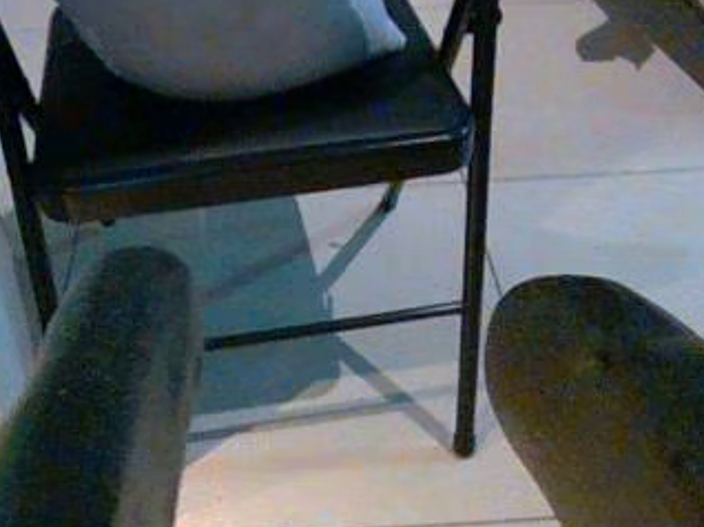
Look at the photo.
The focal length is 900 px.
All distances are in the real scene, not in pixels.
need distance the point at (284,47) to the point at (291,100)
=> 0.048 metres
need distance the point at (60,114) to the point at (133,78)
=> 0.072 metres
need distance the point at (426,446) to the point at (390,486)
=> 0.061 metres
How far from the camera would you say the point at (390,486) is?
=> 0.911 metres
Camera-to-point at (426,446) range?
=> 0.944 metres
Please report the distance between the lens and the point at (60,114).
=> 0.765 metres
Which sits closer to the camera, the point at (291,100) or the point at (499,346), in this frame?
=> the point at (499,346)
